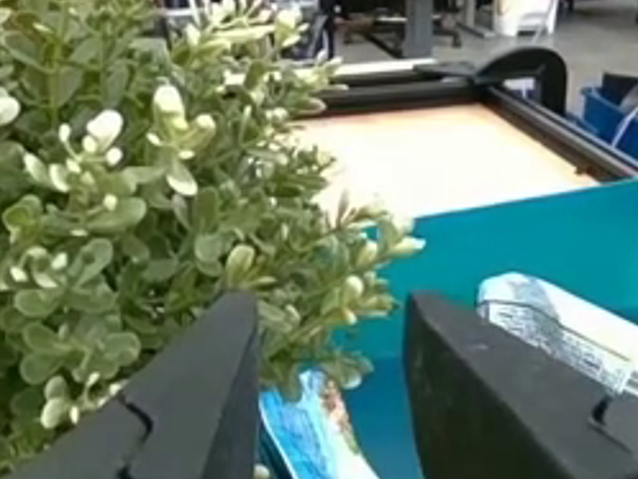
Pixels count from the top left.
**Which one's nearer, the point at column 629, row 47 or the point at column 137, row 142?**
the point at column 137, row 142

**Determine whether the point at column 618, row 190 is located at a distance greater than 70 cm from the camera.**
no

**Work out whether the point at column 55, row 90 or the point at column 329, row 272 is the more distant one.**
the point at column 329, row 272

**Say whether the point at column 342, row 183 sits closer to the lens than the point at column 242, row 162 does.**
no

